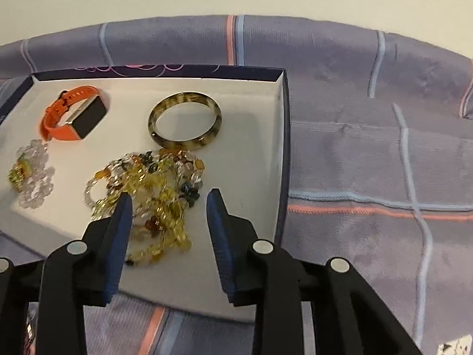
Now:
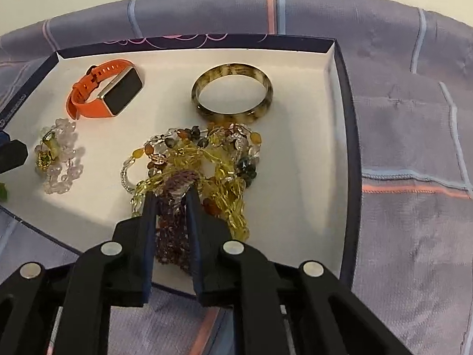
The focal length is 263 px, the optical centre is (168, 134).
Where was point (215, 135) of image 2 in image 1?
[163, 161]
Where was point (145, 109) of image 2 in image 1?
[108, 134]
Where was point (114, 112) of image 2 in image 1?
[81, 136]
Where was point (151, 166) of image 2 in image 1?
[109, 186]
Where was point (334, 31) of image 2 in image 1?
[290, 57]
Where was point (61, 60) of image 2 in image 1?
[36, 82]
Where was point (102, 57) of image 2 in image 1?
[72, 82]
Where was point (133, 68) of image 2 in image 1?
[98, 96]
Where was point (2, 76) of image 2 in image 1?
out of view
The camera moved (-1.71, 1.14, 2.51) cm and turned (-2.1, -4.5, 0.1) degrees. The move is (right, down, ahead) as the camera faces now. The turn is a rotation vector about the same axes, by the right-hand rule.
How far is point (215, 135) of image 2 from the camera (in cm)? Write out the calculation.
Match in image 1: (163, 161)
Lens distortion: small
Without the rotation = (163, 161) rotated by (2.1, 4.5, -0.1) degrees = (184, 151)
Disparity in x = 184 - 215 = -31 px
Pixels from centre = 184 - 168 = 16 px
Depth = (focal length × move right - pixels from centre × move ahead) / disparity = (263 × (-1.71) - 16 × 2.51) / (-31) = (-449.73 - 40.16) / (-31) = -489.89 / (-31) = 15.8 cm
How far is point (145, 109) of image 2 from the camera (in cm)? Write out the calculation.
Match in image 1: (108, 134)
Lens distortion: small
Without the rotation = (108, 134) rotated by (2.1, 4.5, -0.1) degrees = (129, 125)
Disparity in x = 129 - 145 = -16 px
Pixels from centre = 129 - 168 = -39 px
Depth = (focal length × move right - pixels from centre × move ahead) / disparity = (263 × (-1.71) - (-39) × 2.51) / (-16) = (-449.73 - (-97.89)) / (-16) = -351.84 / (-16) = 22.0 cm
